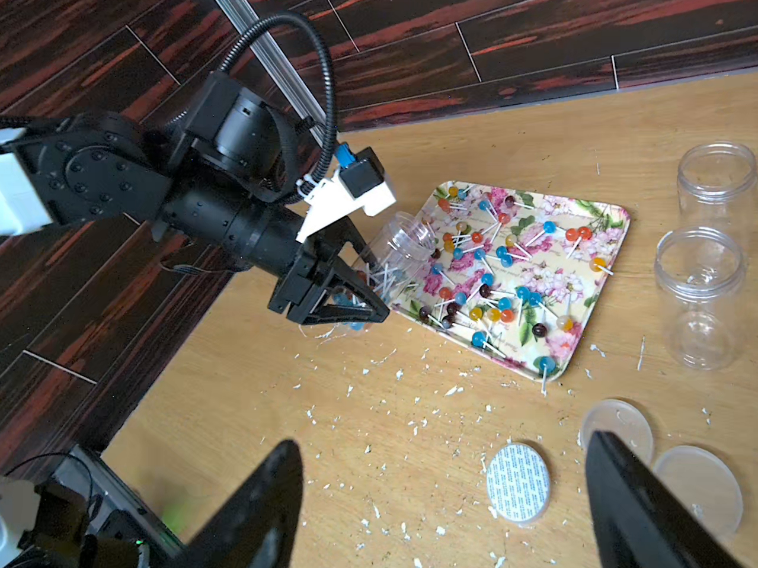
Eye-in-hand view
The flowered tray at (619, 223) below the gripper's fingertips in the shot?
no
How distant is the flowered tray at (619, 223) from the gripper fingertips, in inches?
16.4
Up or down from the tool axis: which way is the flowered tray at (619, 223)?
down
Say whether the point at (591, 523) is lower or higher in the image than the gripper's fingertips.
lower
